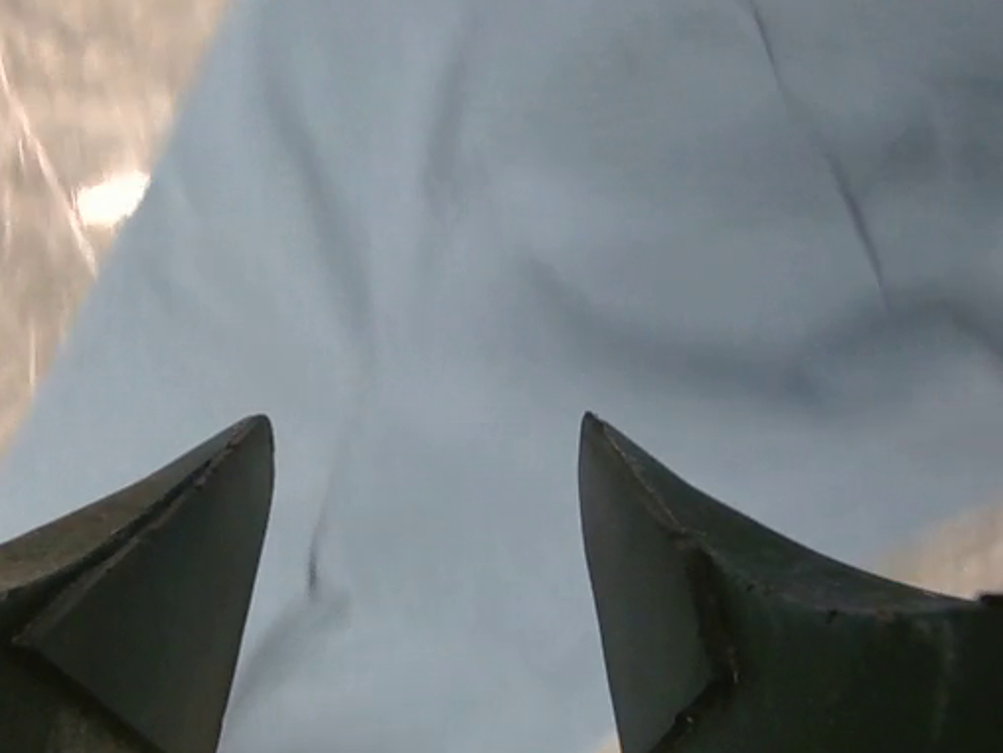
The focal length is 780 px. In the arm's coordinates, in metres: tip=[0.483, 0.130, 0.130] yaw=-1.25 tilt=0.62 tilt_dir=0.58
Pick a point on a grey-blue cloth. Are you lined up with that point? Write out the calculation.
Grey-blue cloth: pixel (686, 155)
Where the gripper would land if it went straight down: (501, 301)
Error right in the picture ≈ 0.056 m
Error up in the picture ≈ 0.048 m
Picture right, in the arm's axes = (cos(yaw), sin(yaw)) = (cos(-1.25), sin(-1.25)) = (0.315, -0.949)
Picture up, in the arm's axes = (-sin(yaw), cos(yaw)) = (0.949, 0.315)
Move = error right · picture right + error up · picture up = 0.056 · (0.315, -0.949) + 0.048 · (0.949, 0.315) = (0.063, -0.038) m
Target = tip + move = (0.483, 0.130) + (0.063, -0.038) = (0.546, 0.092) m
Length of the move = √(0.063² + (-0.038)²) = 0.074 m
Lined up (within 0.02 m)? 0.074 ≥ 0.02, so no
